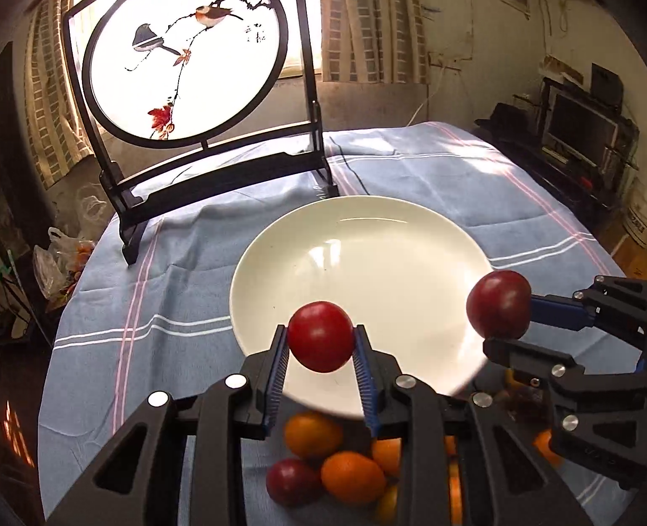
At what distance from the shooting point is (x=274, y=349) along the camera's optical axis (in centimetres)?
9.8

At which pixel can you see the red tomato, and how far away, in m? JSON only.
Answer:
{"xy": [320, 337], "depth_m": 0.104}

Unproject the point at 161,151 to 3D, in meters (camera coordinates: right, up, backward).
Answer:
(-0.693, 0.483, -0.877)

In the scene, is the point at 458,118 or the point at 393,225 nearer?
the point at 393,225

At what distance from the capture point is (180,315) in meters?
0.25

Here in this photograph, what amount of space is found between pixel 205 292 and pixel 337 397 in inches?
7.48

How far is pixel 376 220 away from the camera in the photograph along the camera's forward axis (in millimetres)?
310

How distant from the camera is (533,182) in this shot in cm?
37.8

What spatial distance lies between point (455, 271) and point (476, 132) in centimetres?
123.5

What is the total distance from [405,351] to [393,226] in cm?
15.7

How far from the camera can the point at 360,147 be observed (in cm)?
51.5

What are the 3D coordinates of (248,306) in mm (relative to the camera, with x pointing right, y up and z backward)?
(-69, -40, -228)

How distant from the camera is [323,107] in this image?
94.0 cm

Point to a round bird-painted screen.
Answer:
[184,64]

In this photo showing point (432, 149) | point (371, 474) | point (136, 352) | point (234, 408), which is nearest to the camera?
point (234, 408)

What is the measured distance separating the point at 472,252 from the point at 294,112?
3.140 ft

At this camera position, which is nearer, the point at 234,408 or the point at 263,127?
the point at 234,408

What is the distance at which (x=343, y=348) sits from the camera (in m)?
0.11

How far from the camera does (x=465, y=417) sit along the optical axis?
61mm

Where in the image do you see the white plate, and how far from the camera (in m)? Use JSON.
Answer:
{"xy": [365, 228], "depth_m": 0.308}
